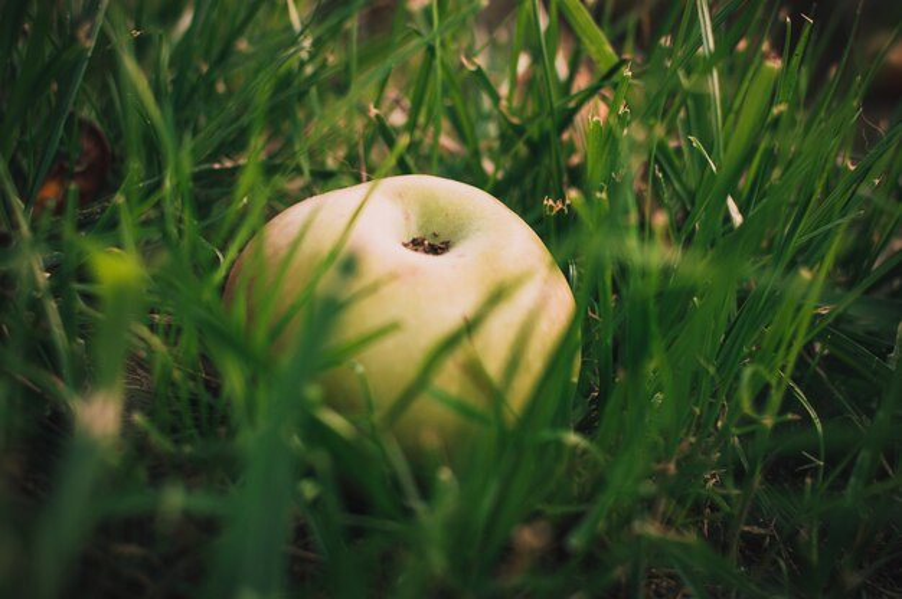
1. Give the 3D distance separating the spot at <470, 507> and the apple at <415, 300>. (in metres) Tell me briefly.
Around 0.048 metres, point to point.
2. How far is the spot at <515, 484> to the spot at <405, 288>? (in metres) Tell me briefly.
Roughly 0.049 metres in a straight line.
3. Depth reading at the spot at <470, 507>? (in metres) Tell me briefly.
0.222 metres from the camera.
